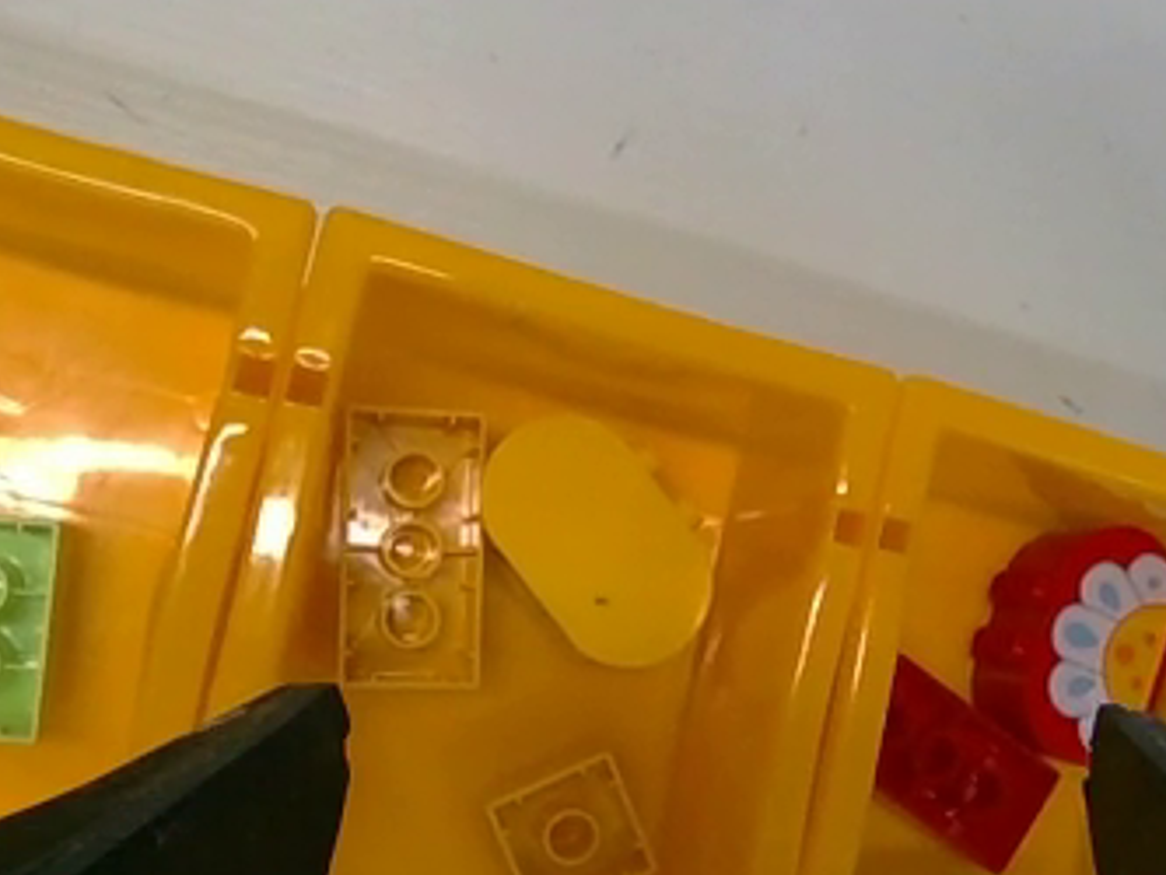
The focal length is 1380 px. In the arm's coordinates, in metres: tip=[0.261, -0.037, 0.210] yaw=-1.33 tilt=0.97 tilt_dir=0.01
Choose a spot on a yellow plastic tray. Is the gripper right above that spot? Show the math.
Yellow plastic tray: at (985, 477)
Spot straight below the gripper: (489, 680)
Gap right in the image ≈ 0.109 m
Gap up in the image ≈ 0.049 m
Image right, in the arm's axes = (cos(yaw), sin(yaw)) = (cos(-1.33), sin(-1.33)) = (0.238, -0.971)
Image up, in the arm's axes = (-sin(yaw), cos(yaw)) = (0.971, 0.238)
Move = gap right × image right + gap up × image up = 0.109 × (0.238, -0.971) + 0.049 × (0.971, 0.238) = (0.074, -0.094) m
Target = tip + move = (0.261, -0.037) + (0.074, -0.094) = (0.335, -0.131) m
Distance to move = √(0.074² + (-0.094)²) = 0.120 m
Lined up (within 0.02 m)? 0.120 ≥ 0.02, so no
